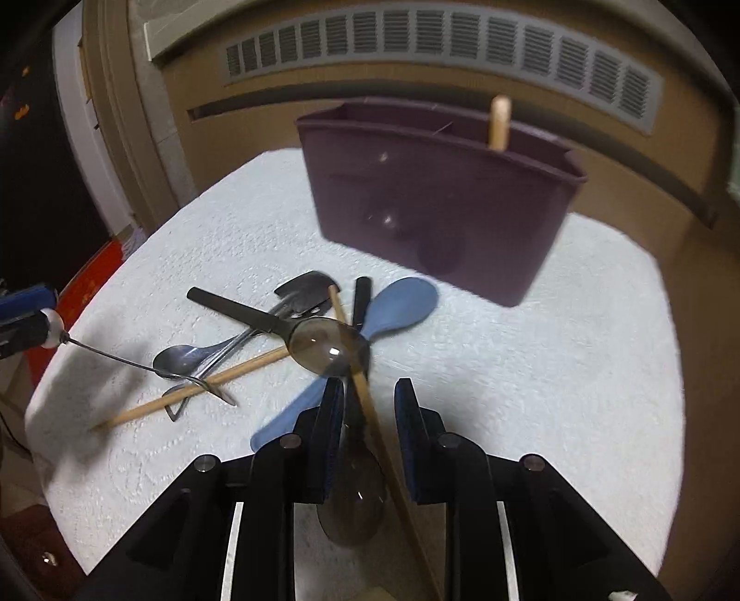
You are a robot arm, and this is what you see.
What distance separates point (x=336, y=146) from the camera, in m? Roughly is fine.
0.16 meters.
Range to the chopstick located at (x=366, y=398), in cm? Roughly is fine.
It's about 14 centimeters away.
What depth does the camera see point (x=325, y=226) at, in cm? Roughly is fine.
Point (x=325, y=226) sits about 22 centimeters away.
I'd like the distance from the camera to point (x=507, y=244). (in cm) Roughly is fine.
It's about 15 centimeters away.
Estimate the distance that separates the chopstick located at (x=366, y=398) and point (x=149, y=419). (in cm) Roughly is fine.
roughly 15 centimeters
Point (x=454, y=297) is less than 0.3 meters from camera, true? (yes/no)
Yes.
